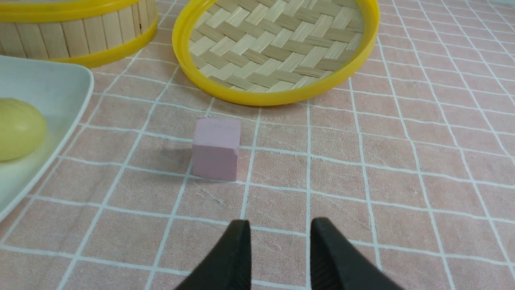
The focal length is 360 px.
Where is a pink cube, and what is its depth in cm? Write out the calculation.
Position in the image: (216, 146)
Opposite edges: (212, 179), (218, 117)
Size in pixels = sqrt((218 - 212)^2 + (179 - 117)^2) = 62 px
True size: about 4.8 cm
Depth = focal length * true size / size in pixels = 360 * 4.8 / 62 = 27.9 cm
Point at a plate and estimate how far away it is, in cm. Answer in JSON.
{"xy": [40, 81], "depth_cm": 33.5}
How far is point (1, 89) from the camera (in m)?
0.329
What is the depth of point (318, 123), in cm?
35.3
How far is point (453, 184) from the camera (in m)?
0.311
